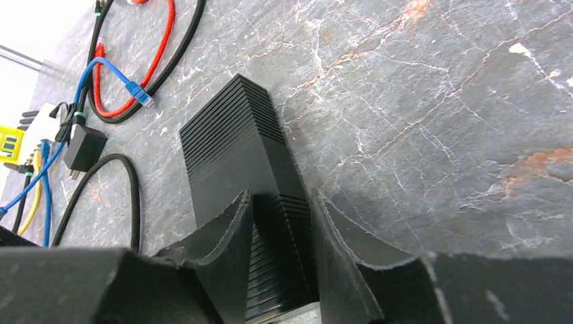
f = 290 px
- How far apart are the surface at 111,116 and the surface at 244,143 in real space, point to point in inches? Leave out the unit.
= 10.7
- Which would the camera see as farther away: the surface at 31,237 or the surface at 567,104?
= surface at 31,237
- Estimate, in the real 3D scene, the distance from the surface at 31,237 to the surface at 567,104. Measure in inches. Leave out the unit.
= 24.1
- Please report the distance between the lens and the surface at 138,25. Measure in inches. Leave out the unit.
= 15.4
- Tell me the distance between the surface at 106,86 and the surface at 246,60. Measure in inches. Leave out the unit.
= 11.3
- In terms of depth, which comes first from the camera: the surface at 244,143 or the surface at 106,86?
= surface at 244,143
